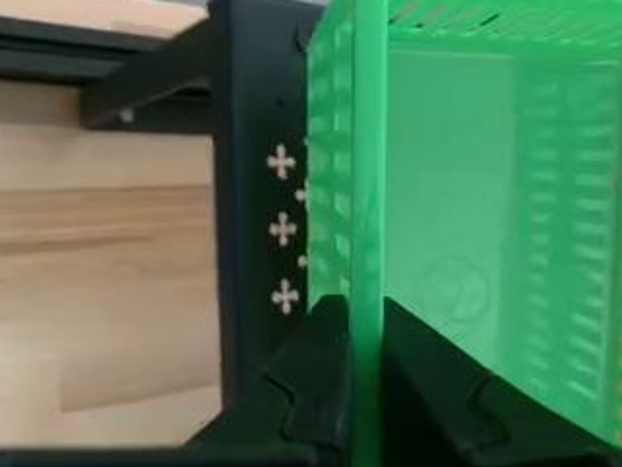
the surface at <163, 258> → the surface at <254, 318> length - 0.140 meters
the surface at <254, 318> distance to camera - 0.147 meters
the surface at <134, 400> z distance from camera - 0.270 meters
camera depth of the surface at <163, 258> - 0.277 meters
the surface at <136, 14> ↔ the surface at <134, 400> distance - 0.165 meters
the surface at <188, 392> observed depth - 0.285 meters
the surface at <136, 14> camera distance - 0.263 meters
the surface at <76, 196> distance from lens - 0.255 meters
